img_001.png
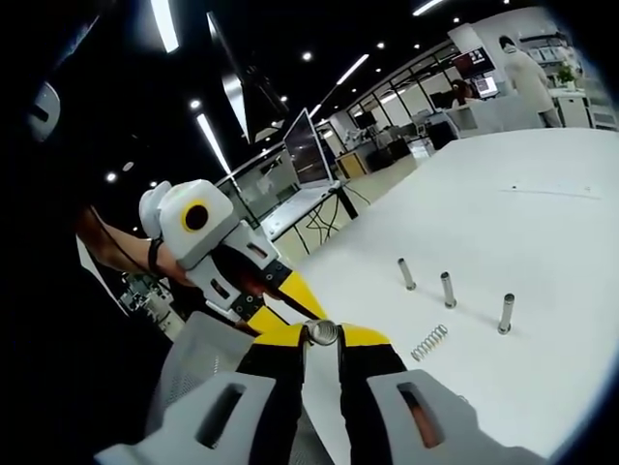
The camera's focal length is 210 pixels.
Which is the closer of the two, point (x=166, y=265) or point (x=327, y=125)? point (x=166, y=265)
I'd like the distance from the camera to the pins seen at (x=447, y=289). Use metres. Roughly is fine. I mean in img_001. 0.21
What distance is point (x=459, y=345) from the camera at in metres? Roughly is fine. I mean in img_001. 0.17
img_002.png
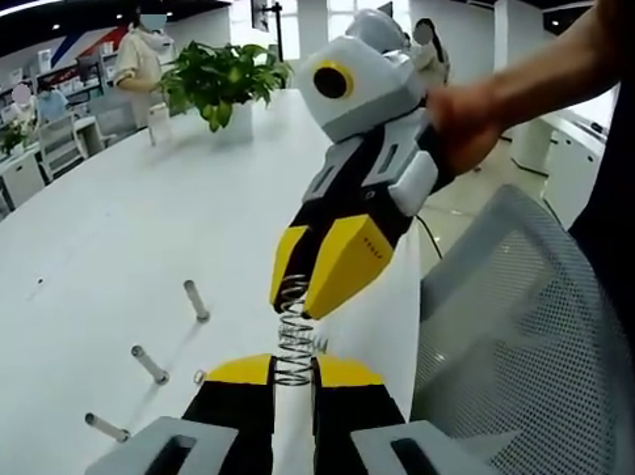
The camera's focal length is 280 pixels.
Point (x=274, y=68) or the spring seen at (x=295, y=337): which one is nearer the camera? spring seen at (x=295, y=337)
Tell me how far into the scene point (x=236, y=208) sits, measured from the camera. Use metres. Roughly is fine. 0.48
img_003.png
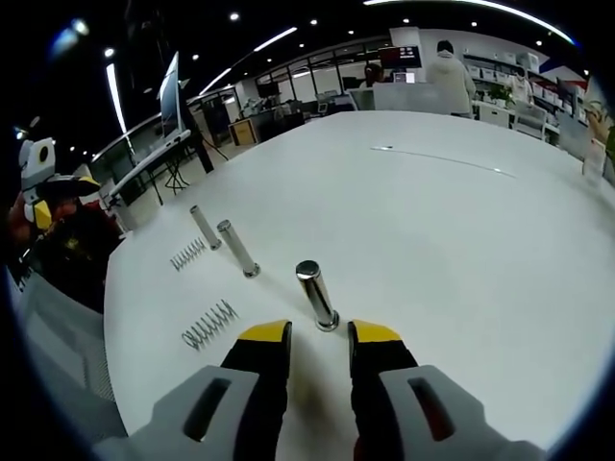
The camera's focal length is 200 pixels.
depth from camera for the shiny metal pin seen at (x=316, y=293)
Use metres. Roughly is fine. 0.10
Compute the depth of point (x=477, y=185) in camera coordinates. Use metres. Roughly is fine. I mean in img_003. 0.21
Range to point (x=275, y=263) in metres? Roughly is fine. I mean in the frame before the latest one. 0.15
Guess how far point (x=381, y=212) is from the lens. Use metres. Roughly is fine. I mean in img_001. 0.62
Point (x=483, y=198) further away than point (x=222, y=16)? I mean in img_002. no
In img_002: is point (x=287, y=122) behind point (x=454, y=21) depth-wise no
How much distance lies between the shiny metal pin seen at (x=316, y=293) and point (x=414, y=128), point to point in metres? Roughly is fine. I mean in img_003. 0.58
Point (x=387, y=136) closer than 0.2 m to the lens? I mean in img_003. no
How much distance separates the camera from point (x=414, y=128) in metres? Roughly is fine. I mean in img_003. 0.48
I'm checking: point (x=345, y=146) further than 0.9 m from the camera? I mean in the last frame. no
